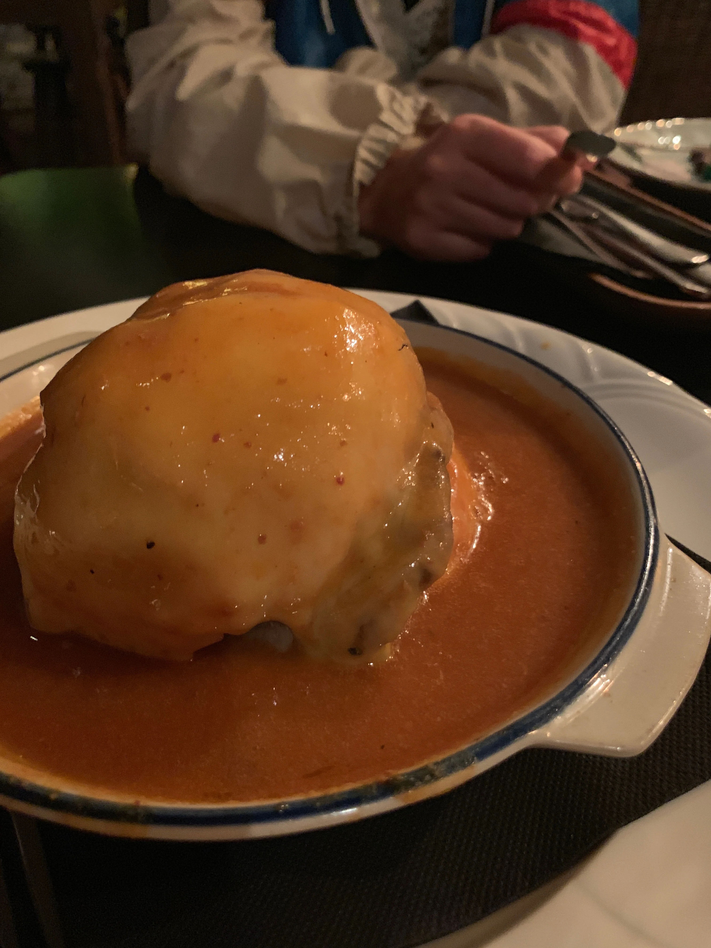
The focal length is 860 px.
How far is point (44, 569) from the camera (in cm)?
23.3
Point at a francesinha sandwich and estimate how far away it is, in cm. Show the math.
Location: (238, 475)
Endpoints: (14, 532), (447, 426)
Size in the image = √((447 − 14)² + (532 − 426)²) = 446 px
Real size ≈ 12.0 cm
Distance from the camera = focal length × real size / size in the image = 860 × 12.0 / 446 = 23.1 cm
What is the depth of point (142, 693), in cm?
23.5
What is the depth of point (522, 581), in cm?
26.0
